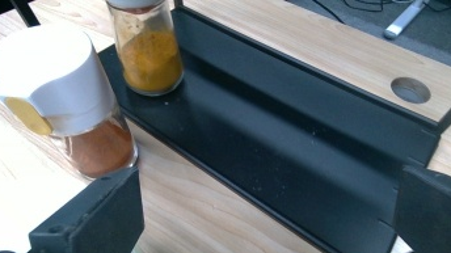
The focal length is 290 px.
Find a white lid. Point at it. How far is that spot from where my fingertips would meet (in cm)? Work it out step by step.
Where the fingertips would meet: pixel (262, 173), depth ≈ 11.2 cm
White lid: pixel (43, 62), depth ≈ 17.2 cm
Forward = object depth - fingertip depth = 17.2 - 11.2 = 6.0 cm
Right of the fingertips ≈ -12.8 cm
Down from the fingertips ≈ -6.4 cm
Total distance = √(forward² + right² + down²) = √(6.0² + (-12.8)² + (-6.4)²) = 15.5 cm
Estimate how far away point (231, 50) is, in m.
0.377
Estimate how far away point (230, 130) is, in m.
0.299
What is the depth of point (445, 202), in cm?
7.2
